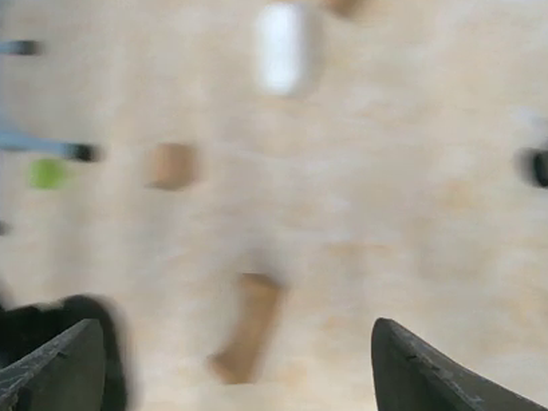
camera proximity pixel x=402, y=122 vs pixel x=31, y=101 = pixel x=402, y=122
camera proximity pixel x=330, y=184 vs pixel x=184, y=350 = pixel x=330, y=184
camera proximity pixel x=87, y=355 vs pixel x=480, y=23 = pixel x=87, y=355
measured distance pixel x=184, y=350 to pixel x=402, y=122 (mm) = 251
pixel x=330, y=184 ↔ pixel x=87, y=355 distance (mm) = 274
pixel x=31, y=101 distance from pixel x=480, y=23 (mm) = 586
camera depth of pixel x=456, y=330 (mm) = 311
